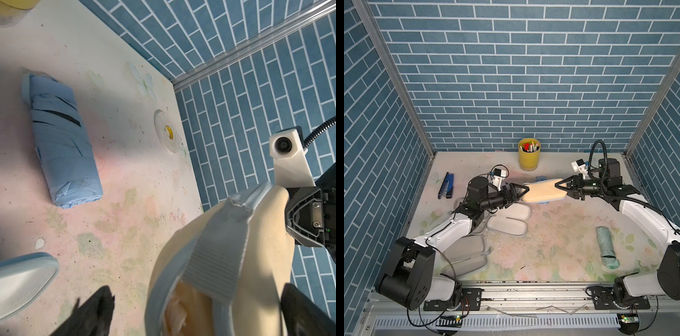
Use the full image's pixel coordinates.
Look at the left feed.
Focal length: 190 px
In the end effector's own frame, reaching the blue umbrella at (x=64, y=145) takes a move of sixteen centimetres left, two centimetres up and sixteen centimetres forward.
